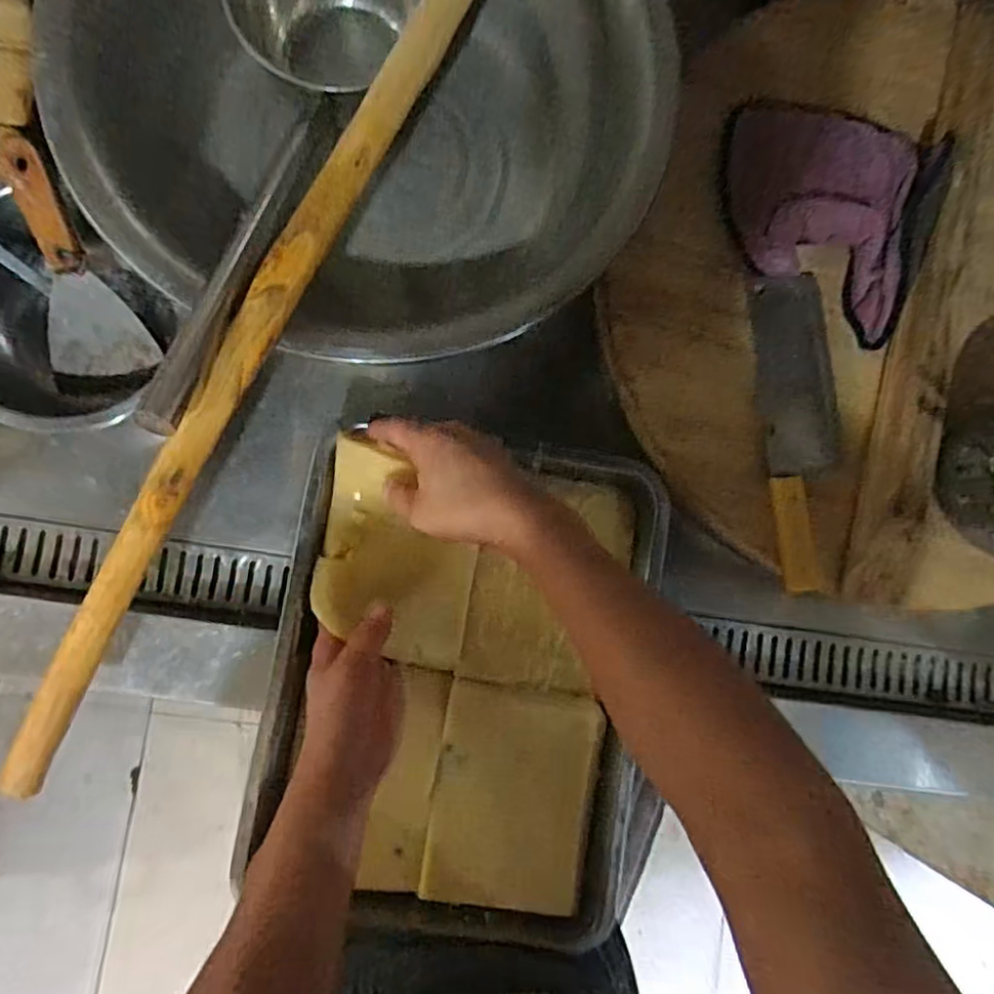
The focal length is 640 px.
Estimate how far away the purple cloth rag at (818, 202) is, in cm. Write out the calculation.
Opposite edges: (864, 121), (864, 348)
True size ≈ 19.4 cm
Apparent size = 348 - 121 = 227 px
Distance from the camera = focal length × true size / apparent size = 640 × 19.4 / 227 = 54.7 cm
